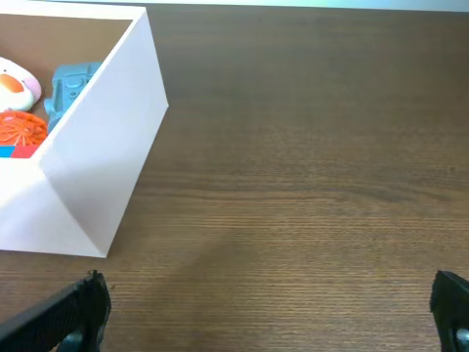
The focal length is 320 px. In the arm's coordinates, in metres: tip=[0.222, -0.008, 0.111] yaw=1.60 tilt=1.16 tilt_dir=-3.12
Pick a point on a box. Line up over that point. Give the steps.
Box: at (42, 203)
Going straight down, the gripper lands: below the picture
Offset right in the picture: about -0.121 m
Offset up in the picture: about 0.067 m
Picture right, in the arm's axes = (cos(yaw), sin(yaw)) = (cos(1.60), sin(1.60)) = (-0.029, 1.000)
Picture up, in the arm's axes = (-sin(yaw), cos(yaw)) = (-1.000, -0.029)
Move = offset right * picture right + offset up * picture up = -0.121 * (-0.029, 1.000) + 0.067 * (-1.000, -0.029) = (-0.063, -0.123) m
Goal = tip + move = (0.222, -0.008) + (-0.063, -0.123) = (0.159, -0.131) m
Length of the move = sqrt((-0.063)^2 + (-0.123)^2) = 0.138 m
Lined up before the move (within 0.02 m)? 0.138 >= 0.02, so no
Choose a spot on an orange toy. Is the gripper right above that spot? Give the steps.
Orange toy: at (14, 128)
Going straight down, the gripper lands: below the picture
Offset right in the picture: about -0.194 m
Offset up in the picture: about 0.153 m
Picture right, in the arm's axes = (cos(yaw), sin(yaw)) = (cos(1.60), sin(1.60)) = (-0.029, 1.000)
Picture up, in the arm's axes = (-sin(yaw), cos(yaw)) = (-1.000, -0.029)
Move = offset right * picture right + offset up * picture up = -0.194 * (-0.029, 1.000) + 0.153 * (-1.000, -0.029) = (-0.147, -0.198) m
Goal = tip + move = (0.222, -0.008) + (-0.147, -0.198) = (0.075, -0.206) m
Length of the move = sqrt((-0.147)^2 + (-0.198)^2) = 0.247 m
Lined up (within 0.02 m)? 0.247 >= 0.02, so no
